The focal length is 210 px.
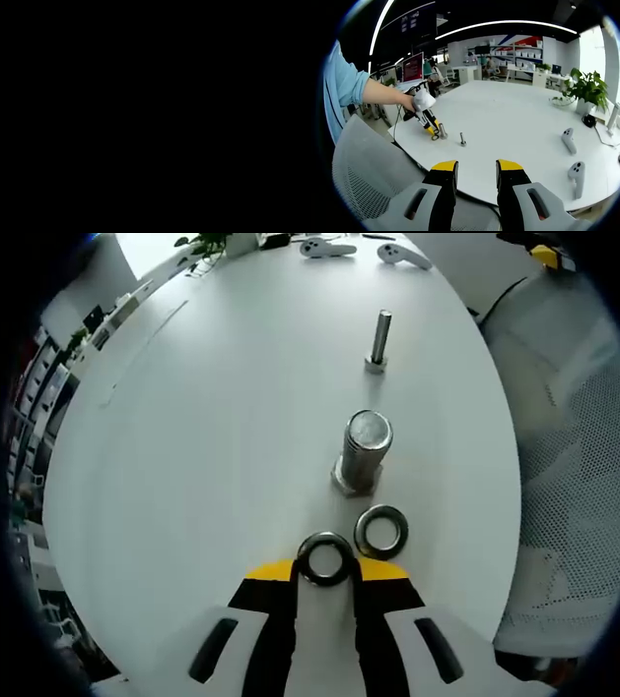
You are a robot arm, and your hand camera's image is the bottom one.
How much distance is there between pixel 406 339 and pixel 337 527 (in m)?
0.199

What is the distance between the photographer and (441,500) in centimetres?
12.6

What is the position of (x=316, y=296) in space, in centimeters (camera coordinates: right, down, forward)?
(0.4, -23.5, 22.0)

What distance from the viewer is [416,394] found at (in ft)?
0.503

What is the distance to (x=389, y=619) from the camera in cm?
5.1

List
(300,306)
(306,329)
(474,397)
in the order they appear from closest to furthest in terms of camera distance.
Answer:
1. (474,397)
2. (306,329)
3. (300,306)

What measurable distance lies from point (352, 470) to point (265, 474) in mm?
69

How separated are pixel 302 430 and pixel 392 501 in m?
0.081

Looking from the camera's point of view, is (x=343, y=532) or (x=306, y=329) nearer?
(x=343, y=532)

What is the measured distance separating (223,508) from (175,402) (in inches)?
5.26

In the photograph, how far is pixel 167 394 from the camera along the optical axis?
0.624 ft

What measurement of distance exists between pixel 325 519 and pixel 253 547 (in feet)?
0.173

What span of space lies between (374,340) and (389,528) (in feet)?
0.451

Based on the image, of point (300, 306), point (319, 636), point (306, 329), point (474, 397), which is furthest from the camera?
point (300, 306)

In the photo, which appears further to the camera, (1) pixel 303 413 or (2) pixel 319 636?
(1) pixel 303 413

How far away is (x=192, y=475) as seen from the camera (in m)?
0.153

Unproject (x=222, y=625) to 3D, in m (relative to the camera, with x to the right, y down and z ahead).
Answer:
(-0.032, 0.056, 0.052)

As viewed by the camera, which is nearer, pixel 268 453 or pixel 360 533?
pixel 360 533

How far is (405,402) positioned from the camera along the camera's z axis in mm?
152

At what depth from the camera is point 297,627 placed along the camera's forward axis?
0.361 ft

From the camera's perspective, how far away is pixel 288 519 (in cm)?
13.4

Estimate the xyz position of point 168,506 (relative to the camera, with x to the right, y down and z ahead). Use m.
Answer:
(-0.123, 0.035, 0.147)

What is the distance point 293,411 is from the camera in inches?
6.26
